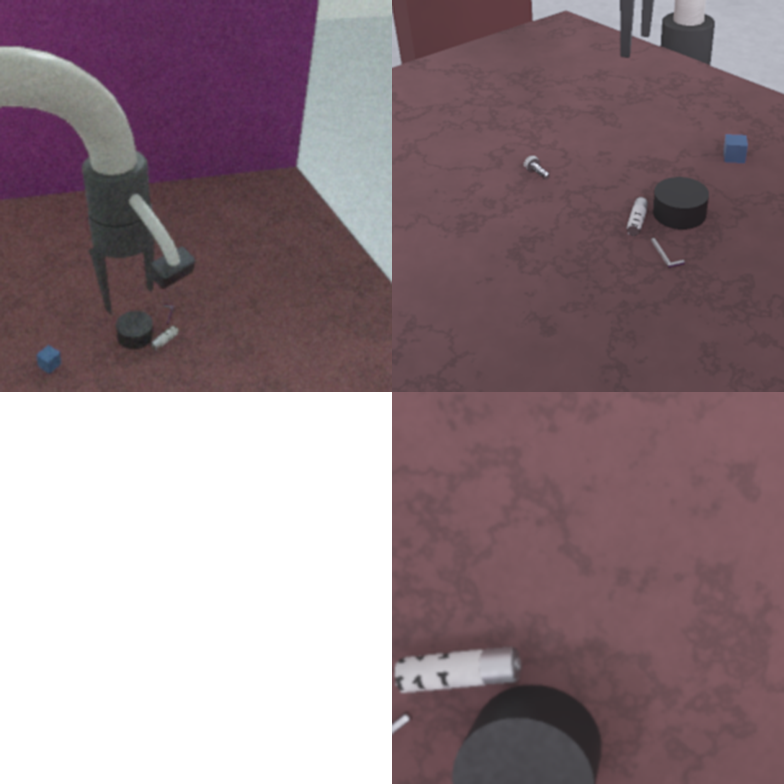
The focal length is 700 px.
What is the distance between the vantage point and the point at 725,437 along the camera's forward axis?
262 mm

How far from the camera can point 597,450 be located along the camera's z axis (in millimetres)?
270

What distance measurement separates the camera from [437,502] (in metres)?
0.286

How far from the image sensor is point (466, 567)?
0.294m
